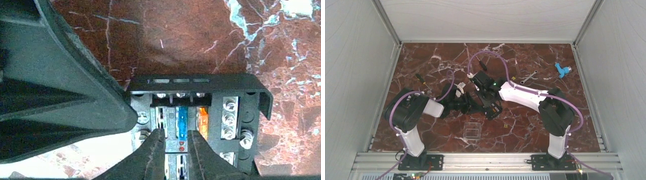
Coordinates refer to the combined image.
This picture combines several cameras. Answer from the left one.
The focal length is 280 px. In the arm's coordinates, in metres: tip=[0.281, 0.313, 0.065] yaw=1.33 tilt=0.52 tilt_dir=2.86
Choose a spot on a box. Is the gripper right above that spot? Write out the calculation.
Box: pixel (194, 82)
Where the gripper would land: (168, 113)
Gap right in the image ≈ 0.016 m
Gap up in the image ≈ 0.019 m
Image right, in the arm's axes = (cos(yaw), sin(yaw)) = (cos(1.33), sin(1.33)) = (0.238, 0.971)
Image up, in the arm's axes = (-sin(yaw), cos(yaw)) = (-0.971, 0.238)
Move = gap right * image right + gap up * image up = 0.016 * (0.238, 0.971) + 0.019 * (-0.971, 0.238) = (-0.015, 0.020) m
New position = tip + move = (0.281, 0.313) + (-0.015, 0.020) = (0.266, 0.333) m
Length of the move = sqrt((-0.015)^2 + 0.020^2) = 0.025 m
Lined up (within 0.02 m)? 0.025 >= 0.02, so no
